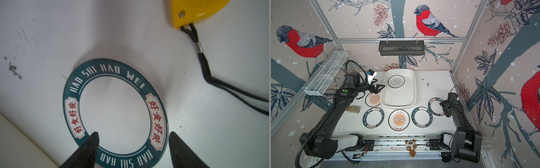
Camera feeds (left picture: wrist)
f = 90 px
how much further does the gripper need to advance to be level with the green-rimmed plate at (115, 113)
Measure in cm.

6.0 centimetres.

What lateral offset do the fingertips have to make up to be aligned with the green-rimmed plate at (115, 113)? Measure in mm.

Left: 33 millimetres.

